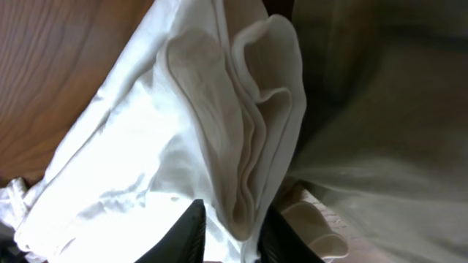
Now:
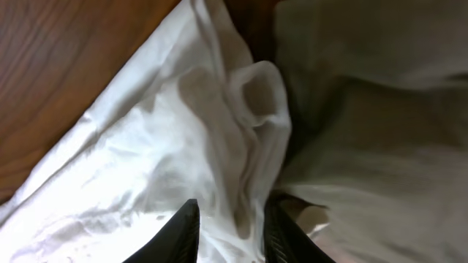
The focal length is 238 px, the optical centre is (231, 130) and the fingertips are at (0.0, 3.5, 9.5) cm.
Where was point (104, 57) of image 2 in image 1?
[113, 28]
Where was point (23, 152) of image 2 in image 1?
[49, 133]
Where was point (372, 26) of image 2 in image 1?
out of view
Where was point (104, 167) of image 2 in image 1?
[118, 147]
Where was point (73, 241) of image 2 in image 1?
[96, 220]
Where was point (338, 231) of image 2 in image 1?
[367, 222]
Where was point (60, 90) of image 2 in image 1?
[75, 69]
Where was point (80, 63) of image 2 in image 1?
[91, 38]
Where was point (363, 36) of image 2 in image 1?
out of view
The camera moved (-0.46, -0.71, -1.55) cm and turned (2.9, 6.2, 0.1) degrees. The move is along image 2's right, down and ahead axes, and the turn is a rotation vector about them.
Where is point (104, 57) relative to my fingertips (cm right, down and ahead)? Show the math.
In image 1: (113, 28)
Lens distortion: small
With the camera's turn undone = (113, 28) rotated by (-2.9, -6.2, -0.1) degrees = (82, 36)
Parallax in x = 82 - 104 = -22 px
Pixels from centre = 82 - 231 = -149 px
Depth = (focal length · move right - pixels from centre · move ahead) / parallax = (238 · (-0.46) - (-149) · (-1.55)) / (-22) = (-109.48 - 230.95) / (-22) = -340.43 / (-22) = 15.5 cm
Right of the camera = (x - centre x) · depth / focal length = (104 - 231) · 15.5 / 238 = -8.3 cm
Down from the camera = (y - centre y) · depth / focal length = (57 - 130) · 15.5 / 238 = -4.8 cm
Offset = (right, down, depth) - fingertips = (-8.3, -4.8, 15.5) - (0.0, 3.5, 9.5) = (-8.3, -8.3, 6.0) cm
Would closing now pinch that exact spot? no
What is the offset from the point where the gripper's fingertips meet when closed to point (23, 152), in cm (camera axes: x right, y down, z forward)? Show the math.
In image 1: (49, 133)
Lens distortion: small
With the camera's turn undone = (49, 133) rotated by (-2.9, -6.2, -0.1) degrees = (4, 146)
Parallax in x = 4 - 23 = -19 px
Pixels from centre = 4 - 231 = -227 px
Depth = (focal length · move right - pixels from centre · move ahead) / parallax = (238 · (-0.46) - (-227) · (-1.55)) / (-19) = (-109.48 - 351.85) / (-19) = -461.33 / (-19) = 24.3 cm
Right of the camera ≈ -21.6 cm
Down from the camera ≈ 2.3 cm
Offset = (right, down, depth) - fingertips = (-21.6, 2.3, 24.3) - (0.0, 3.5, 9.5) = (-21.6, -1.2, 14.8) cm
Would closing now pinch that exact spot? no
